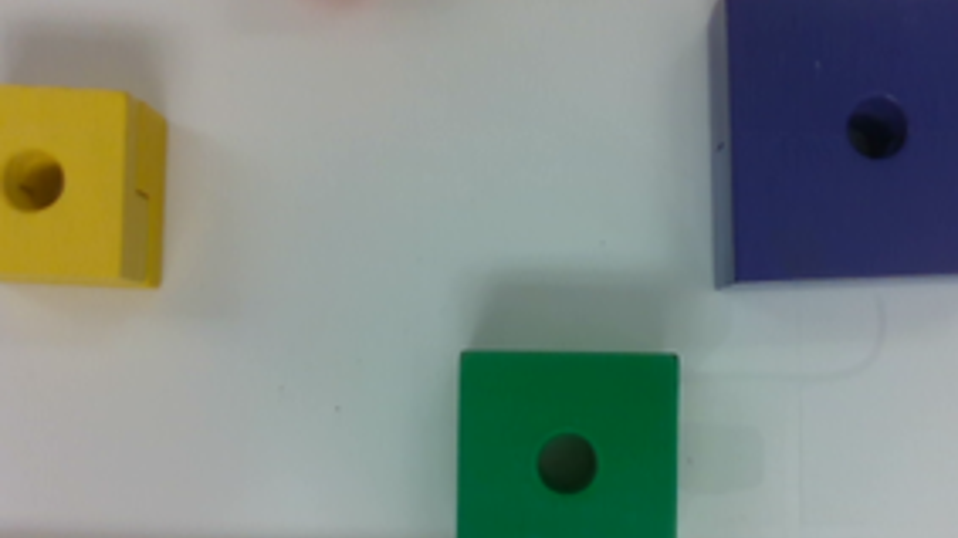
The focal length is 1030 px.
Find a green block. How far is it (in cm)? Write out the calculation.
Position in the image: (567, 431)
Opposite edges: (462, 461), (675, 461)
Apparent size = 675 - 462 = 213 px
Real size: about 5.6 cm
Distance from the camera = focal length * real size / apparent size = 1030 * 5.6 / 213 = 27.1 cm
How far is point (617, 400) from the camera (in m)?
0.270
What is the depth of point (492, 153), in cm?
29.8
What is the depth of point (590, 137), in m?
0.298
